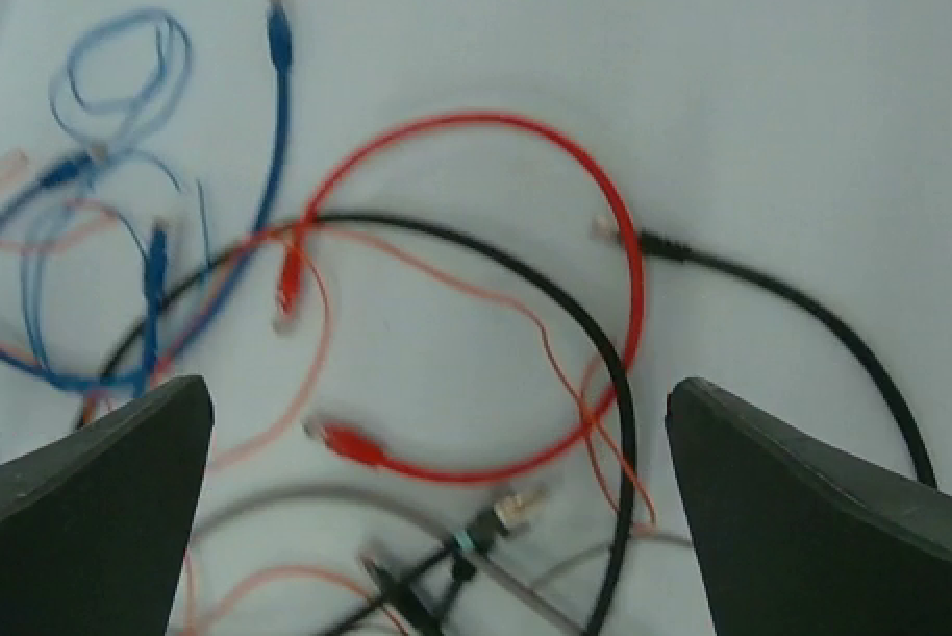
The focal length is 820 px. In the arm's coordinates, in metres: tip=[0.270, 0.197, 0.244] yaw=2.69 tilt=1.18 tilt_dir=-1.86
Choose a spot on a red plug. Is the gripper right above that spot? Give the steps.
Red plug: pixel (346, 443)
Where the gripper would land: (634, 466)
Gap right in the image ≈ -0.134 m
Gap up in the image ≈ 0.015 m
Image right, in the arm's axes = (cos(yaw), sin(yaw)) = (cos(2.69), sin(2.69)) = (-0.900, 0.436)
Image up, in the arm's axes = (-sin(yaw), cos(yaw)) = (-0.436, -0.900)
Move = gap right × image right + gap up × image up = -0.134 × (-0.900, 0.436) + 0.015 × (-0.436, -0.900) = (0.114, -0.072) m
Target = tip + move = (0.270, 0.197) + (0.114, -0.072) = (0.384, 0.125) m
Distance to move = √(0.114² + (-0.072)²) = 0.135 m
Lined up (within 0.02 m)? 0.135 ≥ 0.02, so no
